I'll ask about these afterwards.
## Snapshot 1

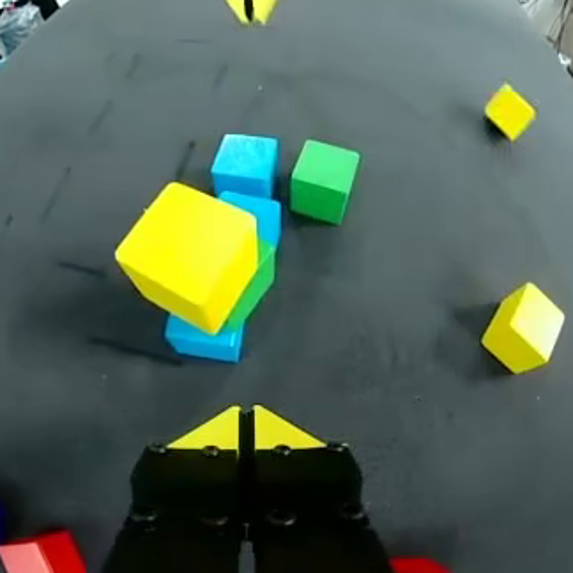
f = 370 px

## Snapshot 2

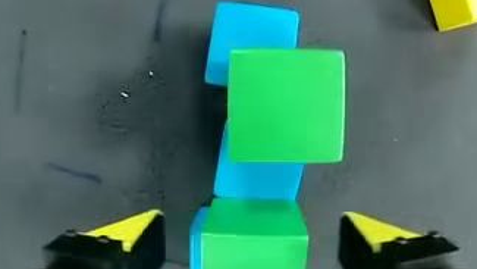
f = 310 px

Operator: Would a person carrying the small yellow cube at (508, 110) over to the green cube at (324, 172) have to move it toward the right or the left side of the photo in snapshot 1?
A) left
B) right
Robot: A
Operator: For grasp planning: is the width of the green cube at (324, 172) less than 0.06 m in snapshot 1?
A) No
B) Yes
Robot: B
